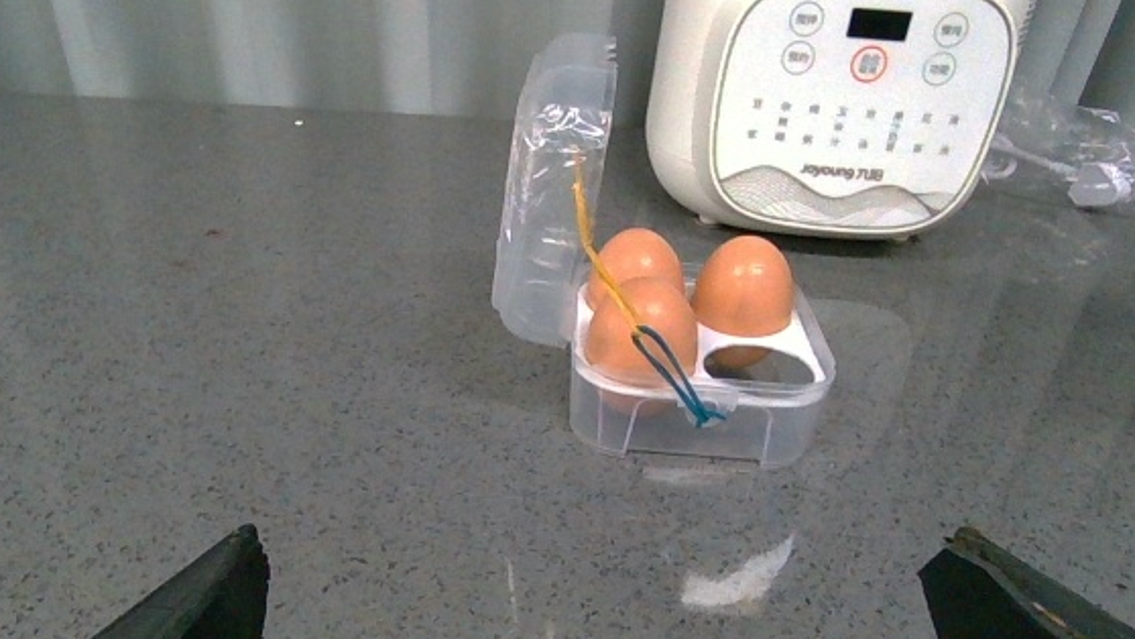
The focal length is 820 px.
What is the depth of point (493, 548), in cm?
27.1
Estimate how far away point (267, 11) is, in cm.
69.2
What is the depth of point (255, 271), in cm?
44.2
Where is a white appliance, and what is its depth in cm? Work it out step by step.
Position in the image: (843, 27)
Opposite edges: (655, 62), (1013, 62)
Span in pixels = 1013 − 655 = 358 px
Real span ≈ 19.4 cm
Distance = focal length × real span / span in pixels = 820 × 19.4 / 358 = 44.4 cm
